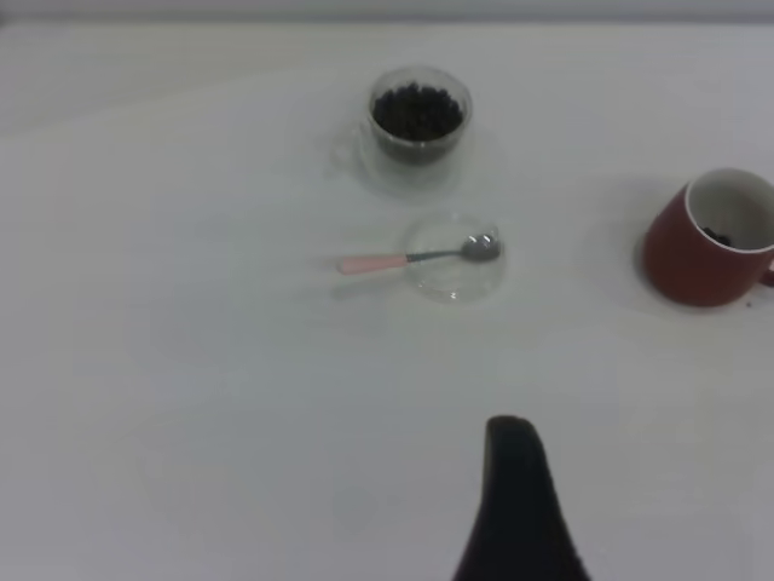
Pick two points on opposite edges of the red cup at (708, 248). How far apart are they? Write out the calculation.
Real span ≈ 10.1 cm
Opposite edges: (708, 173), (708, 305)
Span in the image = 305 - 173 = 132 px
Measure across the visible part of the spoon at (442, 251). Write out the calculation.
Real span ≈ 13.3 cm
Opposite edges: (339, 262), (501, 246)
Span in the image = √((501 - 339)² + (262 - 246)²) = 163 px
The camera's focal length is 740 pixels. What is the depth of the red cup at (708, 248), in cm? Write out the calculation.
Depth = focal length · real span / span in the image = 740 · 10.1 / 132 = 56.6 cm
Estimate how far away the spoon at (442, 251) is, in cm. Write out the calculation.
Depth = focal length · real span / span in the image = 740 · 13.3 / 163 = 60.4 cm
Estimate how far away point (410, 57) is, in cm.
71.3
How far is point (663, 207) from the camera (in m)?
0.639
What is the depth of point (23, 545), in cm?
48.9
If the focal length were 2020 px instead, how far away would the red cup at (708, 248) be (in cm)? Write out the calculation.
Depth = focal length · real span / span in the image = 2020 · 10.1 / 132 = 154.6 cm
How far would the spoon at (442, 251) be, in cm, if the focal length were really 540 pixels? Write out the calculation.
Depth = focal length · real span / span in the image = 540 · 13.3 / 163 = 44.1 cm
